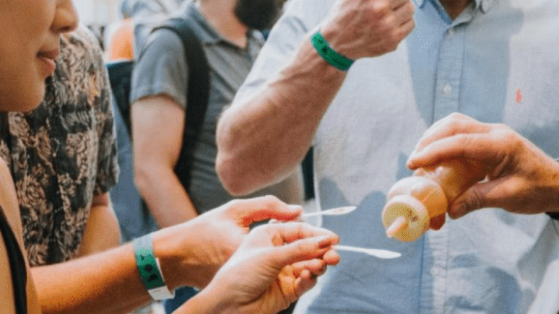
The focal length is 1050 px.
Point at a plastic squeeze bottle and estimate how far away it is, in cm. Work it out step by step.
Position in the image: (427, 197)
Edges: (385, 227), (479, 164)
Span in the image = sqrt((479 - 385)**2 + (227 - 164)**2) = 113 px
Actual span ~ 12.0 cm
Distance = focal length * actual span / span in the image = 1050 * 12.0 / 113 = 111.5 cm
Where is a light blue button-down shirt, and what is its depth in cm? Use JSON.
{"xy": [470, 265], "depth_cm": 145.1}
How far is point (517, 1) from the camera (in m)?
1.530
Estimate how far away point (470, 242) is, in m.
1.454
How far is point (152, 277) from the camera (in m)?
1.287
